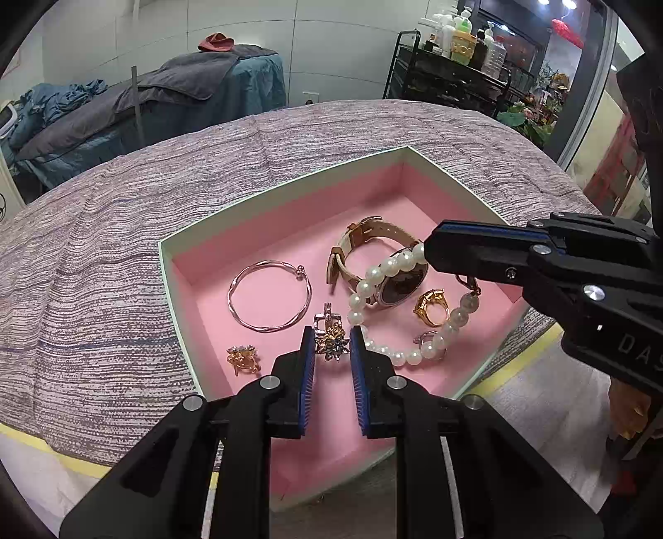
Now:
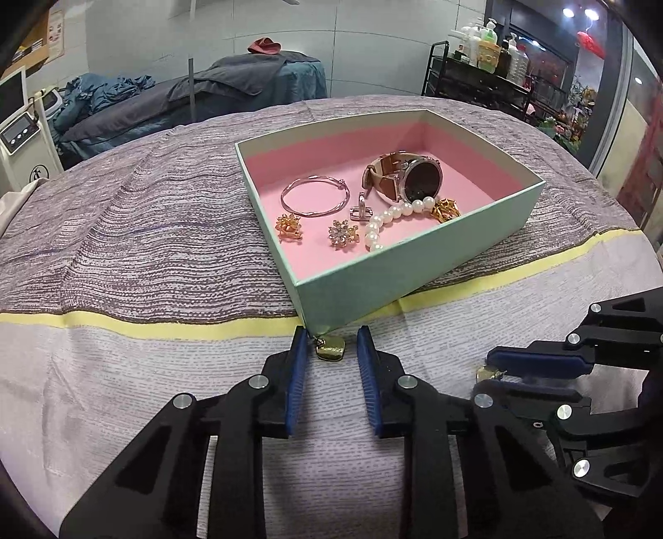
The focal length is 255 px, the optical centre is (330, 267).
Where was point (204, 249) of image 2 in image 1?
[156, 379]
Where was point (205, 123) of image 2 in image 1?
[143, 155]
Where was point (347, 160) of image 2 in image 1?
[306, 226]
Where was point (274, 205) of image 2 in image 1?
[221, 312]
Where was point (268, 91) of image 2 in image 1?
[220, 92]
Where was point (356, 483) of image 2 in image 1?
out of view
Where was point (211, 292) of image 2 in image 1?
hidden
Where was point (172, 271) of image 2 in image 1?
[132, 412]
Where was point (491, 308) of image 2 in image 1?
hidden
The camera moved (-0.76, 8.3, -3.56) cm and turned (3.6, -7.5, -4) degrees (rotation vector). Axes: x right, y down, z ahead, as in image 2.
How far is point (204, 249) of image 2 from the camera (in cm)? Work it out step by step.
In image 1: (156, 379)
Lens distortion: too large to triangulate
Depth ≈ 16.2 cm
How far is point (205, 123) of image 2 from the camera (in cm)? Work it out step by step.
In image 1: (143, 155)
Lens distortion: too large to triangulate
Depth ≈ 33.8 cm
